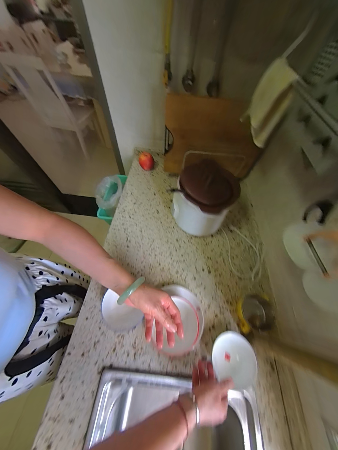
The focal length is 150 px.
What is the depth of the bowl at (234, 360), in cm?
38.7
